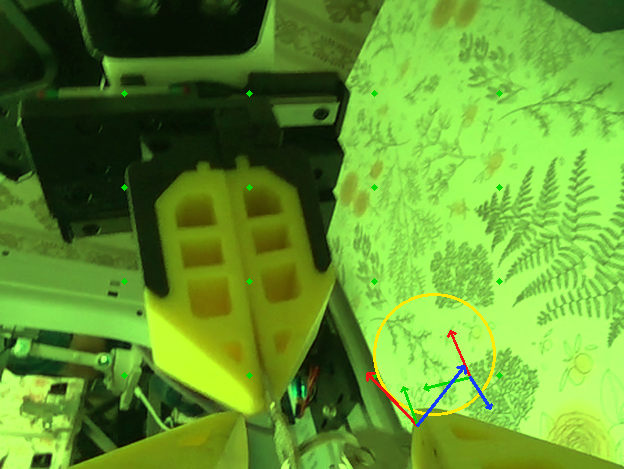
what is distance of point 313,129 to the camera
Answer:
0.181 m
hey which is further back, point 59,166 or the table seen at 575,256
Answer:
The table seen at 575,256
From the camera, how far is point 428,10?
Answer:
0.495 m
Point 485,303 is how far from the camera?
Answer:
0.332 m
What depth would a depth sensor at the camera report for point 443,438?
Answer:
0.076 m
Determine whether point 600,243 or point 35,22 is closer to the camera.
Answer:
Point 35,22
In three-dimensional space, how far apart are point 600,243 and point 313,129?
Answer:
0.183 m
